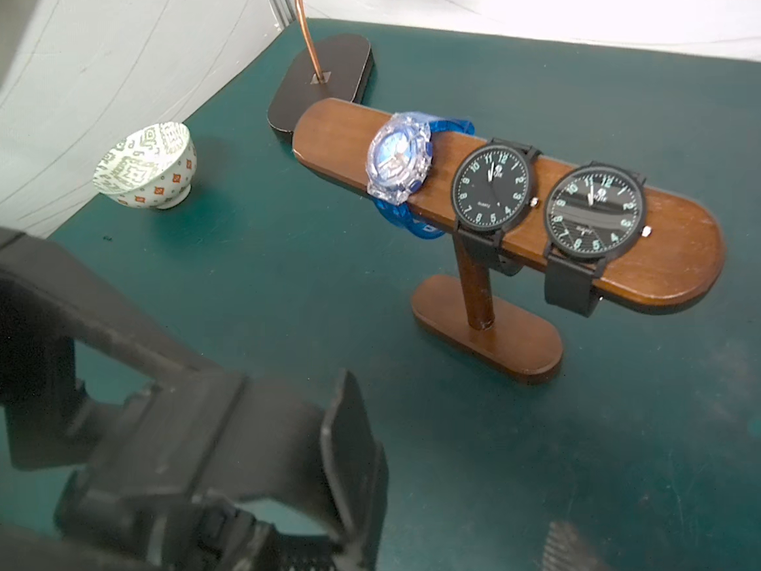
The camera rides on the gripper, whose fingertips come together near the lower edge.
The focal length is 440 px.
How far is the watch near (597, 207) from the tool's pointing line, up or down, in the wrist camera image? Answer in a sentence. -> To bring the jaws onto the watch near (597, 207) vertically in the wrist view, the gripper should travel 37 millimetres up.
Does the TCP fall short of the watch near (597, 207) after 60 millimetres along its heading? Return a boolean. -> True
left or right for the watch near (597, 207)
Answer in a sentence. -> With the gripper as reference, the watch near (597, 207) sits to the right.
